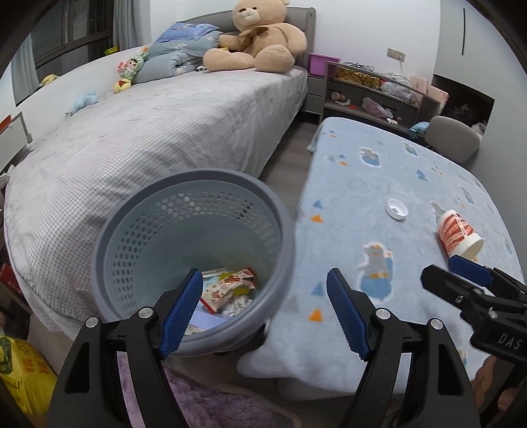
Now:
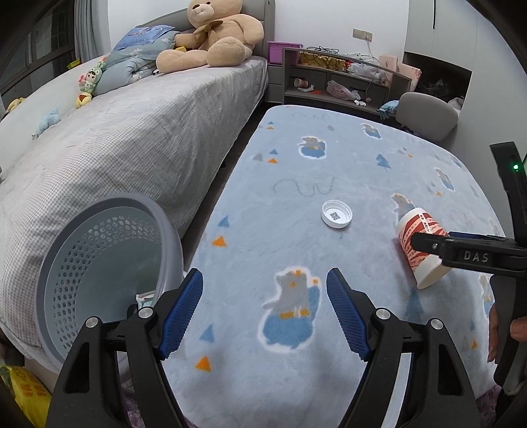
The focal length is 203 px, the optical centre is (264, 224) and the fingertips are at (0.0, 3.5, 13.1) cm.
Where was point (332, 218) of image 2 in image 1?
[394, 211]
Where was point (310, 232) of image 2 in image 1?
[380, 220]
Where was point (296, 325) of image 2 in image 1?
[381, 284]
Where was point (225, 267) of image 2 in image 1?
[325, 238]
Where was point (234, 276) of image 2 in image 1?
[333, 245]
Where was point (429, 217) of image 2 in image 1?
[460, 216]
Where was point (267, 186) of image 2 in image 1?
[344, 182]
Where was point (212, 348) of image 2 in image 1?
[323, 301]
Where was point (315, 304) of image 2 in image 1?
[391, 269]
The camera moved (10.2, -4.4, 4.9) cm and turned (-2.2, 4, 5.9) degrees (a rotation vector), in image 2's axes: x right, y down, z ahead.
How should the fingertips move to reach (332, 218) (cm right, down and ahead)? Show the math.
Same point in image 1: (394, 211)
Lens distortion: too large to triangulate
Depth ≈ 24.9 cm
Right of the camera ≈ 8.7 cm
Down from the camera ≈ -0.8 cm
From the fingertips = (right, down, depth) - fingertips = (8.7, -0.8, 24.9) - (0.0, 3.5, 13.1) = (8.7, -4.3, 11.8) cm
Between the fingers? no
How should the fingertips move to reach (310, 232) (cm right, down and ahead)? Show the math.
Same point in image 1: (380, 220)
Lens distortion: too large to triangulate
Depth ≈ 23.8 cm
Right of the camera = (x - centre x) · depth / focal length = (310 - 264) · 23.8 / 203 = 5.4 cm
Down from the camera = (y - centre y) · depth / focal length = (232 - 224) · 23.8 / 203 = 0.9 cm
From the fingertips = (right, down, depth) - fingertips = (5.4, 0.9, 23.8) - (0.0, 3.5, 13.1) = (5.4, -2.6, 10.7) cm
Between the fingers? no
